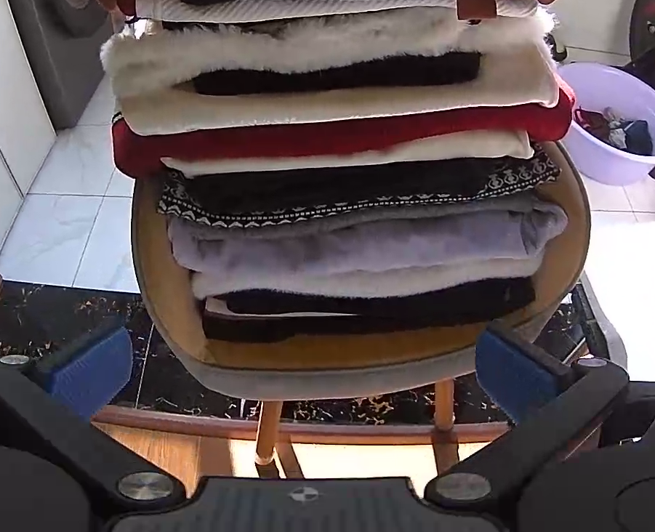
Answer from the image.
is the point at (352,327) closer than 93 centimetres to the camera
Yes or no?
Yes
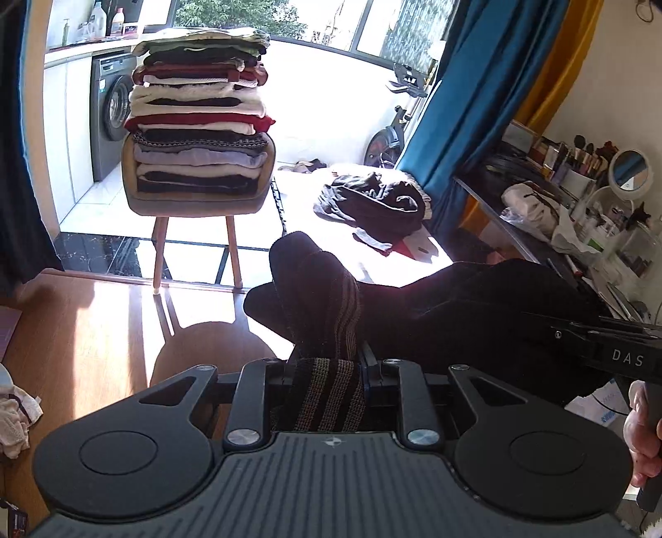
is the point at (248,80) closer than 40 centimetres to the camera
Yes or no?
No
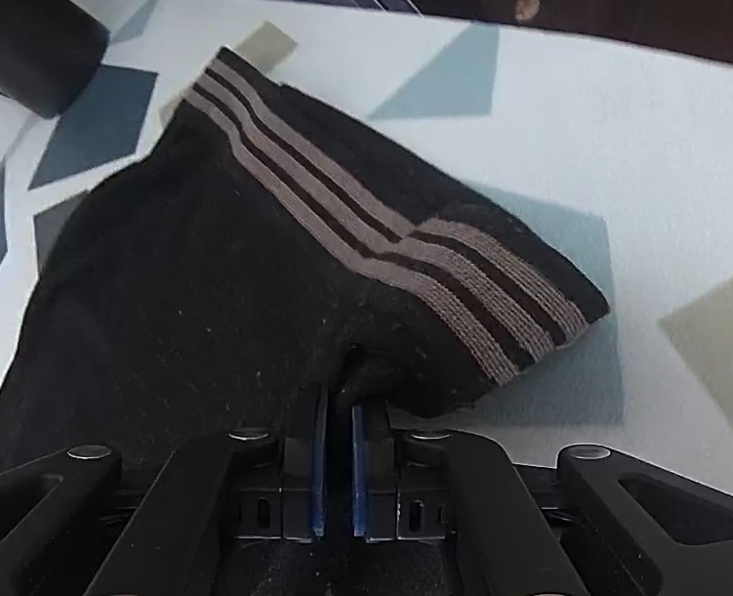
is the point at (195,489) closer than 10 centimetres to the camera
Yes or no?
Yes
